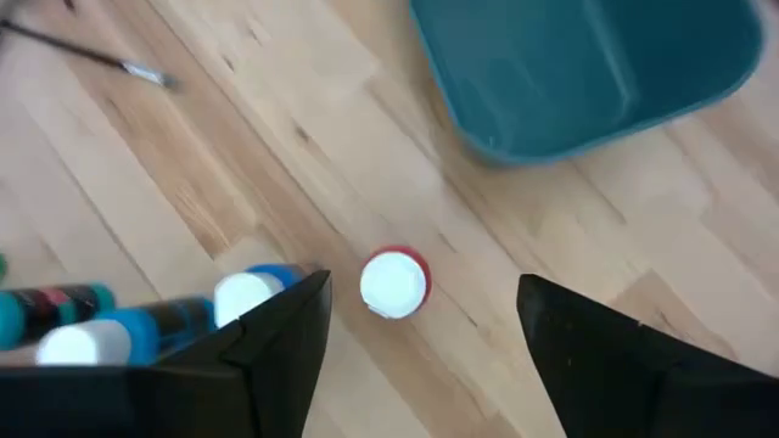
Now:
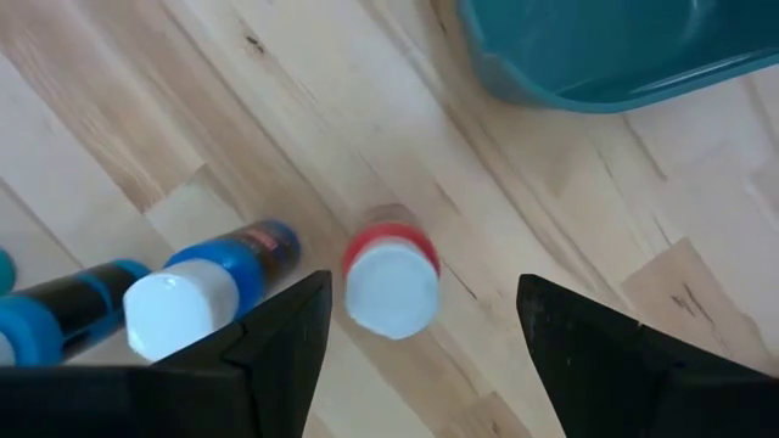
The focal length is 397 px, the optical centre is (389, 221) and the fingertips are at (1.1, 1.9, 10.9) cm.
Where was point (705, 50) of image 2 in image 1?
[635, 116]
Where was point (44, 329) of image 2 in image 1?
[151, 333]
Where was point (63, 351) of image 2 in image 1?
[160, 351]
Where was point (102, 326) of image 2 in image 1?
[183, 336]
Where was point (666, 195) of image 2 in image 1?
[627, 232]
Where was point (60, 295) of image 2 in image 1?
[159, 310]
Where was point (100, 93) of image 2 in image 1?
[192, 174]
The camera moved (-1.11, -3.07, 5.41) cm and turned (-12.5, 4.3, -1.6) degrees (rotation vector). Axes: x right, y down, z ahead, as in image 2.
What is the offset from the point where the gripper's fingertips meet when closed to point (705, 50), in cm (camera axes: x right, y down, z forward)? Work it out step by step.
Same point in image 1: (635, 116)
Lens distortion: small
With the camera's turn undone = (635, 116) rotated by (12.5, -4.3, 1.6) degrees = (618, 30)
Shift in x = 618 - 705 = -87 px
Pixels from centre = 618 - 389 = 229 px
Depth = (focal length * move right - pixels from centre * move ahead) / shift = (397 * (-1.11) - 229 * 5.41) / (-87) = (-440.67 - 1238.89) / (-87) = -1679.56 / (-87) = 19.3 cm
Right of the camera ≈ 15.6 cm
Down from the camera ≈ -8.4 cm
Offset = (right, down, depth) - fingertips = (15.6, -8.4, 19.3) - (1.1, 1.9, 10.9) = (14.5, -10.3, 8.4) cm
Between the fingers? no
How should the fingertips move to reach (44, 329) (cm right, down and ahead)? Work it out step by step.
Same point in image 1: (151, 333)
Lens distortion: small
With the camera's turn undone = (151, 333) rotated by (12.5, -4.3, 1.6) degrees = (116, 240)
Shift in y = 240 - 329 = -89 px
Pixels from centre = 240 - 221 = 19 px
Depth = (focal length * move down - pixels from centre * move ahead) / shift = (397 * (-3.07) - 19 * 5.41) / (-89) = (-1218.79 - 102.79) / (-89) = -1321.58 / (-89) = 14.8 cm
Right of the camera ≈ -13.1 cm
Down from the camera ≈ 4.1 cm
Offset = (right, down, depth) - fingertips = (-13.1, 4.1, 14.8) - (1.1, 1.9, 10.9) = (-14.2, 2.2, 3.9) cm
Between the fingers? no
